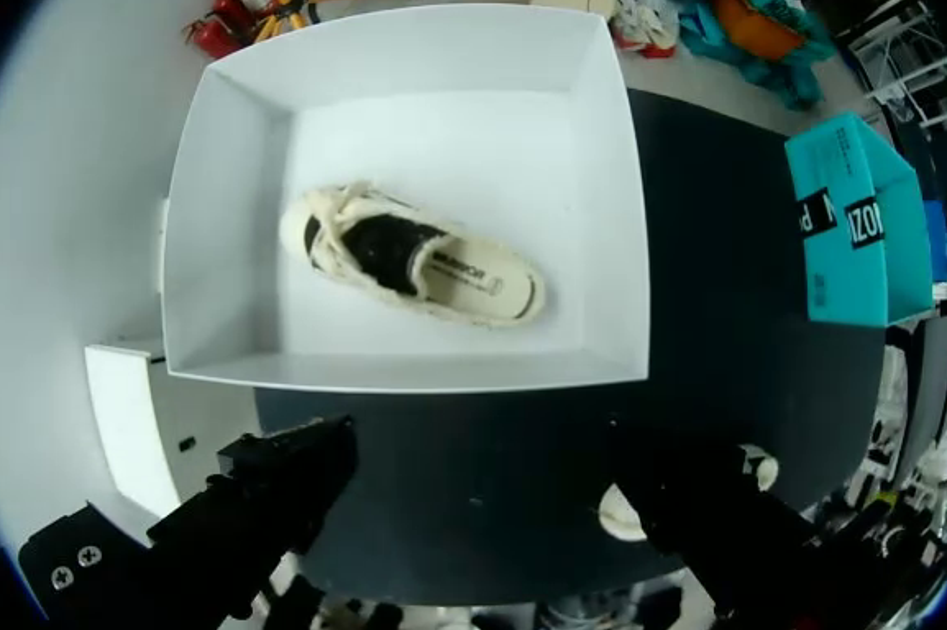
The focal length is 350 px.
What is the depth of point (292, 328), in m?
0.340
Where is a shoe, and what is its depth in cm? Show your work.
Position in the image: (368, 241)
Endpoints: (393, 302), (432, 217)
Apparent size = sqrt((432 - 393)^2 + (302 - 217)^2) = 94 px
Real size ≈ 7.6 cm
Distance from the camera = focal length * real size / apparent size = 350 * 7.6 / 94 = 28.3 cm
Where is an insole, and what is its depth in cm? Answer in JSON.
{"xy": [471, 276], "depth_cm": 31.3}
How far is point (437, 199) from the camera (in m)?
0.340
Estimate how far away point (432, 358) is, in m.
0.335
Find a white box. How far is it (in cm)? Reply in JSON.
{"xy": [481, 112], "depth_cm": 33.9}
